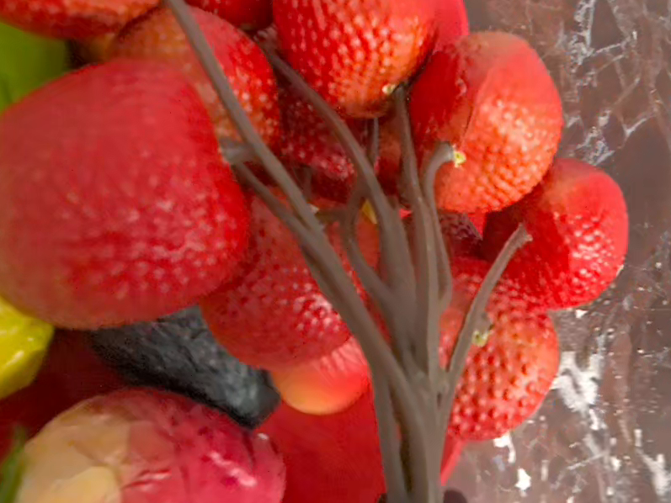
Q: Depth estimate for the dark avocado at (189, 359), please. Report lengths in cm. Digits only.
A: 17.0
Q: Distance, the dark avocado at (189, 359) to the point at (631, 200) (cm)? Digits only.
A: 31.1
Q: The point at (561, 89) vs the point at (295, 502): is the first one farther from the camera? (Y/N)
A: Y
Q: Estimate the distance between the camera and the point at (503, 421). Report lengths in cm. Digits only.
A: 11.8
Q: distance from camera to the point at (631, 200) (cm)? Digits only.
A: 35.8
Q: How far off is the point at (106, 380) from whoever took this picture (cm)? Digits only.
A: 19.2
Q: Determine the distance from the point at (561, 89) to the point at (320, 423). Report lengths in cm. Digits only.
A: 24.0
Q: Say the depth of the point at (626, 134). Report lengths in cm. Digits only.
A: 36.1
